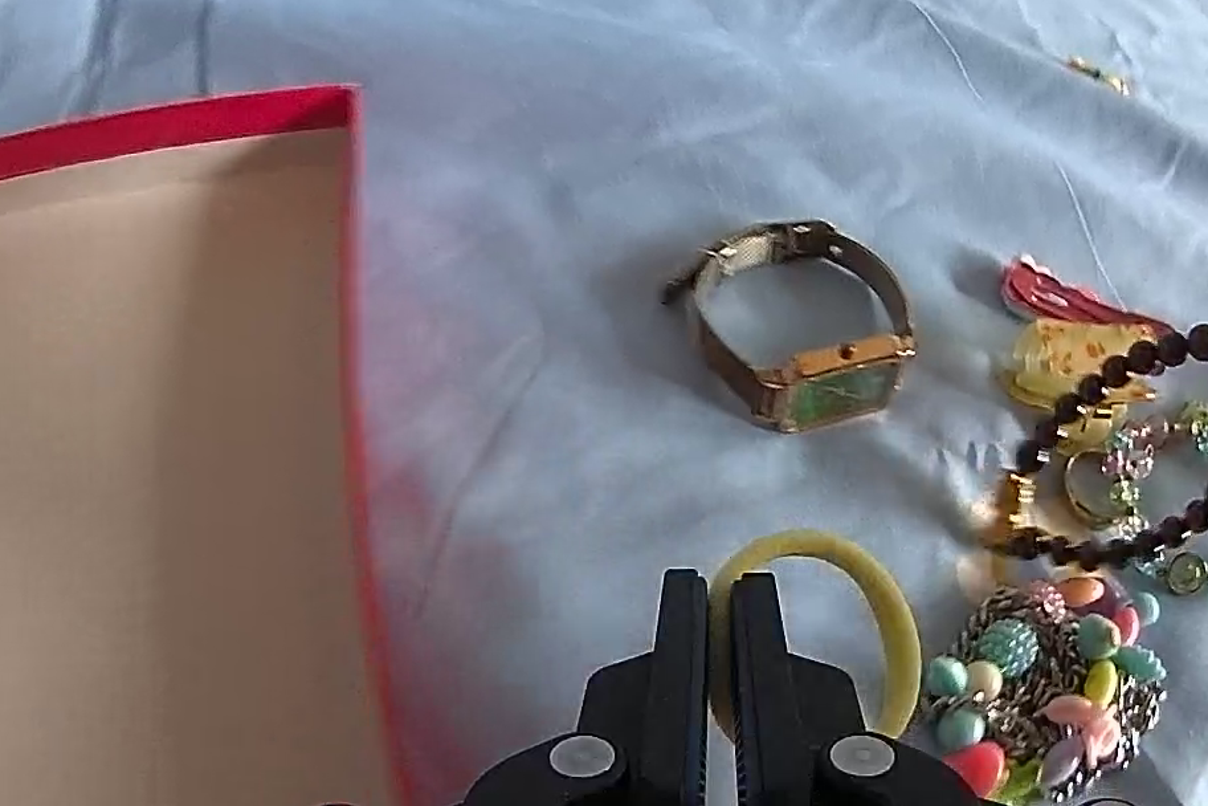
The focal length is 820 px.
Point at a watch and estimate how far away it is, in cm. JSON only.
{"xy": [843, 382], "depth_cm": 19.3}
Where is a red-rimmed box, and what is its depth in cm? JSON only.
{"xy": [33, 591], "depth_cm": 13.3}
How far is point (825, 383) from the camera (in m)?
0.191
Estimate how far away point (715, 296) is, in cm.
21.8
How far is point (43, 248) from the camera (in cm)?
17.9
